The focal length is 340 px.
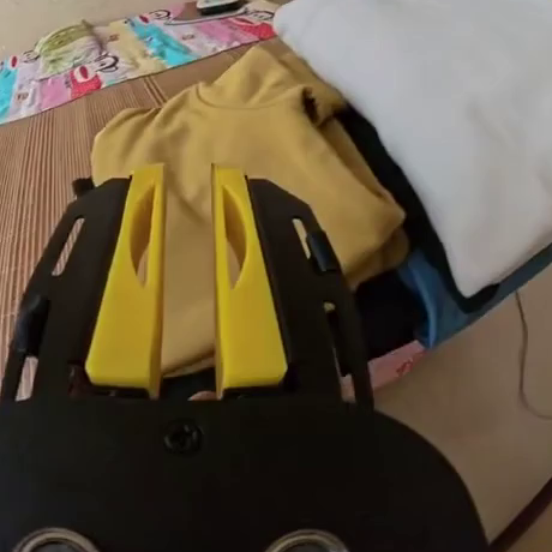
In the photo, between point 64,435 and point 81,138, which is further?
point 81,138

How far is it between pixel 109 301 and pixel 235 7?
1.647 metres

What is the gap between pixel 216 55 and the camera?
87.7cm

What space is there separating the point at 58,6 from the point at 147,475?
1874mm

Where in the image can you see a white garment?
[471, 130]

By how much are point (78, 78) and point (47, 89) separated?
0.409 feet

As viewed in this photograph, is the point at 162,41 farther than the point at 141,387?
Yes

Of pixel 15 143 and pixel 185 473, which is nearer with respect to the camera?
pixel 185 473

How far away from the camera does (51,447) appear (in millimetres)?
44

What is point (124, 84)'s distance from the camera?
0.790 m

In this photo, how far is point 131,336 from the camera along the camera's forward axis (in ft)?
0.220

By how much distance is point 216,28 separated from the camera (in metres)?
1.052

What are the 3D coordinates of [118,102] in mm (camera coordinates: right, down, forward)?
(-398, -439, 717)

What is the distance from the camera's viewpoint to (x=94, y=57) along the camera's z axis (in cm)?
94.7

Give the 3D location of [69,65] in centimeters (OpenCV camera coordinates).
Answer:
(-76.0, -77.2, 91.9)

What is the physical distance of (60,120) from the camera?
68.0 cm

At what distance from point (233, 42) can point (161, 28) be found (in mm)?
482

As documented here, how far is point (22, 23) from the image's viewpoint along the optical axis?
0.958 m
